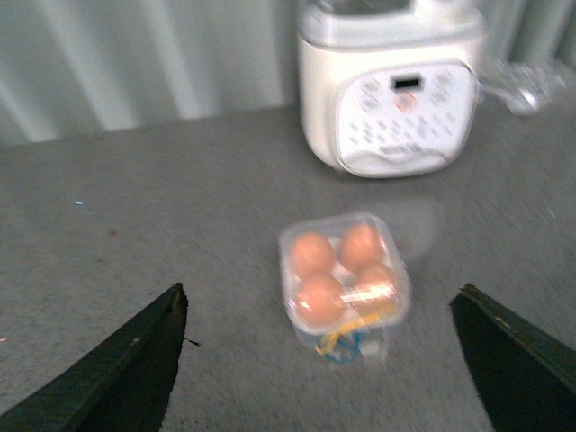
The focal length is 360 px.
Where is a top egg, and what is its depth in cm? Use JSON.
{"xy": [361, 247], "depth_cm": 31.5}
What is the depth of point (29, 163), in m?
0.625
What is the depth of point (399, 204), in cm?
43.8
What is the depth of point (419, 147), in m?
0.420
